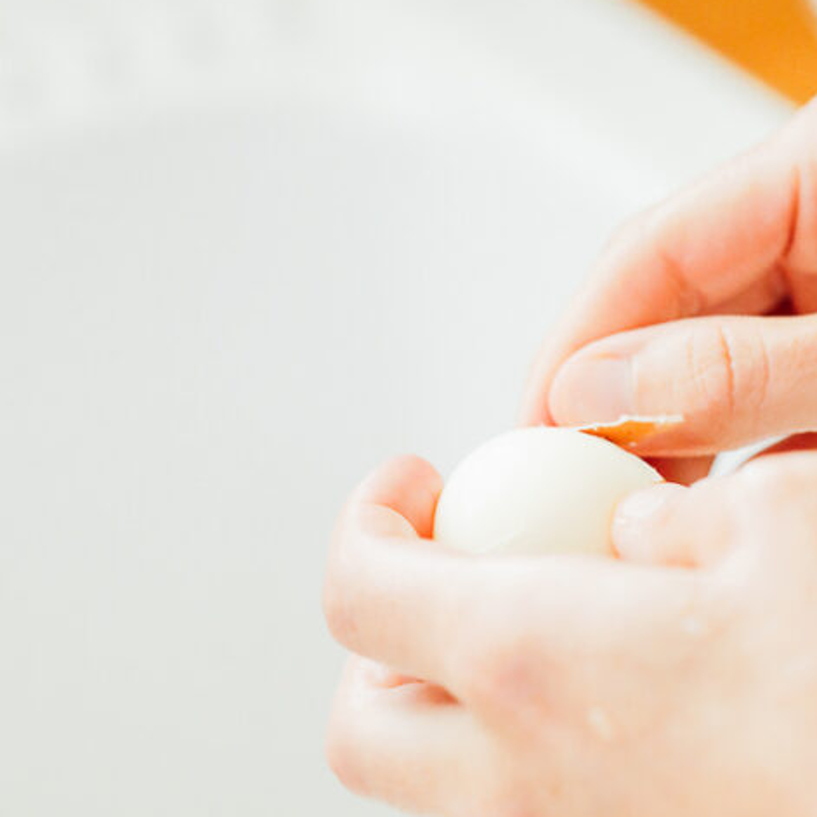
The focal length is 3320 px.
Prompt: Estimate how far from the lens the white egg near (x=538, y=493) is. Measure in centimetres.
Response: 56.9

